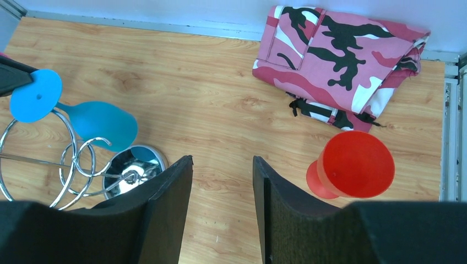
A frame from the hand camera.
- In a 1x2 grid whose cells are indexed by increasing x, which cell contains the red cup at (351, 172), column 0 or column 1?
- Column 1.
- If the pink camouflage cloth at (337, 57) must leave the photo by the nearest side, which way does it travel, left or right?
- Right.
